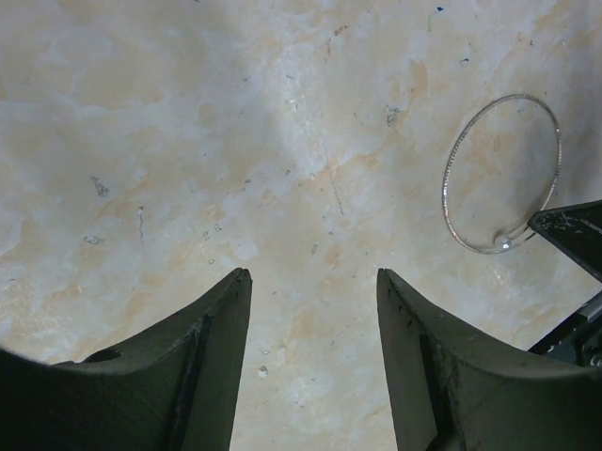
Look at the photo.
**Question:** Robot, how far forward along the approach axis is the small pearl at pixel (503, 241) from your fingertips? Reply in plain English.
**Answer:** Moving straight along its axis, the tool tip reaches the level of the small pearl at pixel (503, 241) after 0.107 m.

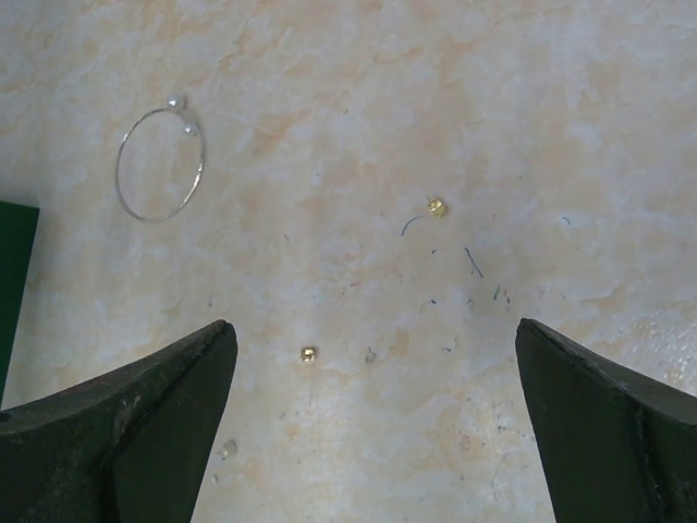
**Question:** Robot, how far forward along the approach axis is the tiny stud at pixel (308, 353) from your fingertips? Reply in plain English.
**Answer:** Moving straight along its axis, the tool tip reaches the level of the tiny stud at pixel (308, 353) after 0.102 m.

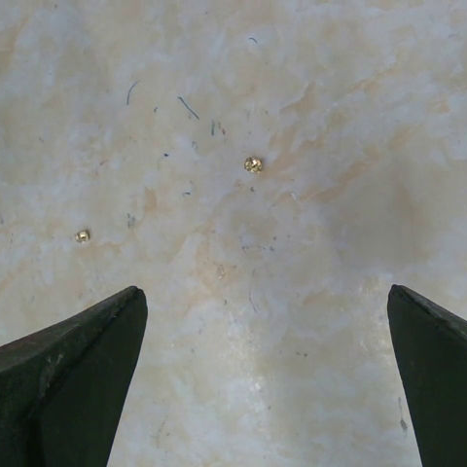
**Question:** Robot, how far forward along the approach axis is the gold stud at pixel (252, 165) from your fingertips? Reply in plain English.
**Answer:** Moving straight along its axis, the tool tip reaches the level of the gold stud at pixel (252, 165) after 0.142 m.

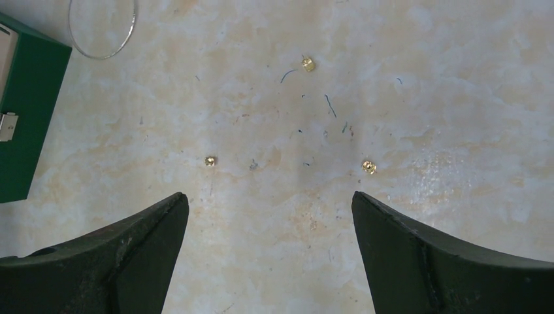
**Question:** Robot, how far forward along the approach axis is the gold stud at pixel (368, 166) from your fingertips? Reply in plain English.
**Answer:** Moving straight along its axis, the tool tip reaches the level of the gold stud at pixel (368, 166) after 0.088 m.

